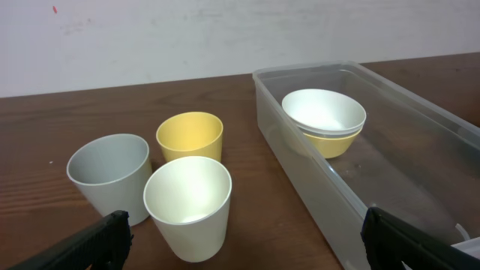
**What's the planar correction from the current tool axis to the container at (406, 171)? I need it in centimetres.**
The gripper should go 23.1 centimetres right and 12.2 centimetres down.

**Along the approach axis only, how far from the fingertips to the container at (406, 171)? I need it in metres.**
0.212 metres from the fingertips.

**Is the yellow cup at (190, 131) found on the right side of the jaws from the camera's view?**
No

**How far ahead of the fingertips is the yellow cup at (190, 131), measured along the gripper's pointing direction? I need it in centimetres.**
I'd say 21.5 centimetres.

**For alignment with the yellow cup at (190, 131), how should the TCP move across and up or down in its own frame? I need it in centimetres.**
Move 6.5 centimetres left and 6.2 centimetres down.

